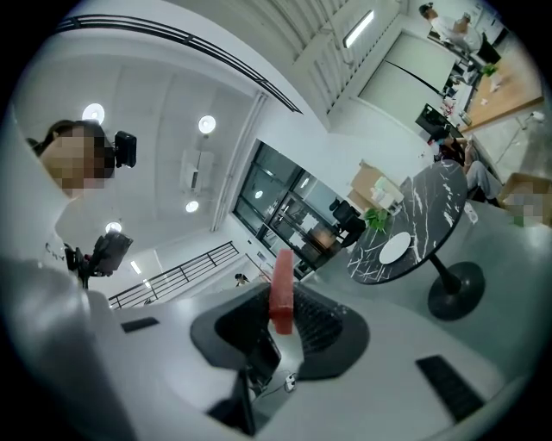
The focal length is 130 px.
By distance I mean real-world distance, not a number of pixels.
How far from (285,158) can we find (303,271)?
4299 mm

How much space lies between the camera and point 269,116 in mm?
3680

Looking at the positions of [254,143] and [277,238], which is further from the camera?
[277,238]

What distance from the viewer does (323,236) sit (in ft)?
13.47

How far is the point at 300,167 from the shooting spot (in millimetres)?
3873

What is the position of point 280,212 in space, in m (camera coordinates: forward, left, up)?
(4.710, -0.010, 0.269)

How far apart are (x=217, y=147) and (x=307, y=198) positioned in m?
3.99

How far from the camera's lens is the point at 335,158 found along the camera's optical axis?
305.9cm

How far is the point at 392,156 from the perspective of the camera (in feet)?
7.58

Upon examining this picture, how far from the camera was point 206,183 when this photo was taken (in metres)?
4.80

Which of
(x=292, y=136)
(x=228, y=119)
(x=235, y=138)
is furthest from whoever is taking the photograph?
(x=235, y=138)

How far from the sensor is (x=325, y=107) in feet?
8.32

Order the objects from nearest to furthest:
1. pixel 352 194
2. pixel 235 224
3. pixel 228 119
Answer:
pixel 352 194 < pixel 228 119 < pixel 235 224

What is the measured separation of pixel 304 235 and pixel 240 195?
3.40m

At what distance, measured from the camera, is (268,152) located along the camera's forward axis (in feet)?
14.66

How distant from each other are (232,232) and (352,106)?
6.55 metres

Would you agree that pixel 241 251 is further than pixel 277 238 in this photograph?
Yes

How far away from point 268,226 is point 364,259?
4531mm

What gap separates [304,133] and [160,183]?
522.8cm

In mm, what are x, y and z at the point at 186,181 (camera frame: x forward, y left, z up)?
(3837, 3222, 1325)

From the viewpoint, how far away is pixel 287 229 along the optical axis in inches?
189.02

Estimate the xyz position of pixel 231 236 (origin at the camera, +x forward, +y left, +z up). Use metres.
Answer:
(6.204, 2.418, -0.828)

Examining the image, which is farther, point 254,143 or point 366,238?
point 254,143
